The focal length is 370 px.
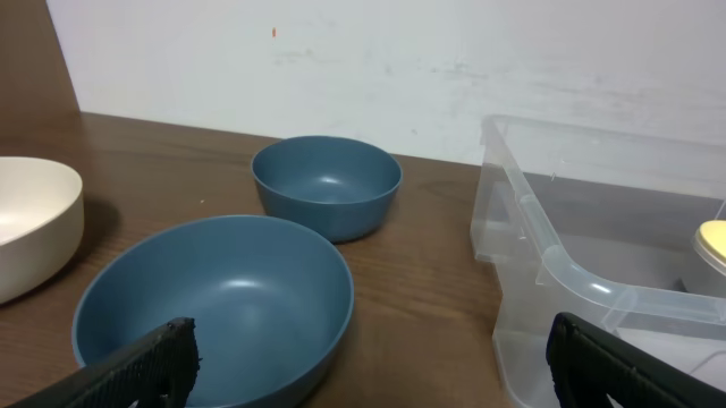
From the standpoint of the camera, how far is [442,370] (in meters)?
0.276

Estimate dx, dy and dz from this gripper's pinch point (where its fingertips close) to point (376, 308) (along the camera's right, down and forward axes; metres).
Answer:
(0.010, 0.057, 0.225)

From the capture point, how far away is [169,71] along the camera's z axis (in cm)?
57.3

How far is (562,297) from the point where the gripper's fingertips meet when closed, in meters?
0.136

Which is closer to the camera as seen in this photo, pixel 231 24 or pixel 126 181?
pixel 126 181

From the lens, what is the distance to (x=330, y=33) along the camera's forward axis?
522 mm

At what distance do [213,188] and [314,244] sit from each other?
0.231 metres

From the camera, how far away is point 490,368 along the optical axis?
28.1cm

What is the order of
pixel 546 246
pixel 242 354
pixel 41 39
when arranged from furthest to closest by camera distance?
pixel 41 39, pixel 242 354, pixel 546 246

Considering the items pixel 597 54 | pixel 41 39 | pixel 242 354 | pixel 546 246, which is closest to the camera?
pixel 546 246

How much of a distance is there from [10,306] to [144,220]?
132mm

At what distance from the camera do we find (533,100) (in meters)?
0.543

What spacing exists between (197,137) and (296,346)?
1.424ft

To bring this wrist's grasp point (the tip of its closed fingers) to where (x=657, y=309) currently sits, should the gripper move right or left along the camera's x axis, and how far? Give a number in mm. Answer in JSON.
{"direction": "right", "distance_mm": 135}

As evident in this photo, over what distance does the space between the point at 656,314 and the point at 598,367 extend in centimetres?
13.2

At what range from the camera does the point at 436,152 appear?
23.72 inches

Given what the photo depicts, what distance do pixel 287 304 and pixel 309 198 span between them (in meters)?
0.181

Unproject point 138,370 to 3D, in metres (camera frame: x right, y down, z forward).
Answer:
(-0.047, 0.034, 0.076)

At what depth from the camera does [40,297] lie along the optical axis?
29.3 centimetres

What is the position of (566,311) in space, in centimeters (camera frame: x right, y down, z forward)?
(10.4, 5.5, 19.0)

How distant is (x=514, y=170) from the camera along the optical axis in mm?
281

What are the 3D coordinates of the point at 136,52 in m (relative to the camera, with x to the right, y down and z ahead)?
(-0.353, -0.235, 0.563)

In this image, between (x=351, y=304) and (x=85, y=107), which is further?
(x=85, y=107)

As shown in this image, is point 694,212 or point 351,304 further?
point 694,212

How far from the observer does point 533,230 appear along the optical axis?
0.696 ft

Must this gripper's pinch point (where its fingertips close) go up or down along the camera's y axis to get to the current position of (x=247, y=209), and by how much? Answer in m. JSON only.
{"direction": "up", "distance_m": 0.029}

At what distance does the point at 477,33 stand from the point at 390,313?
1.313ft
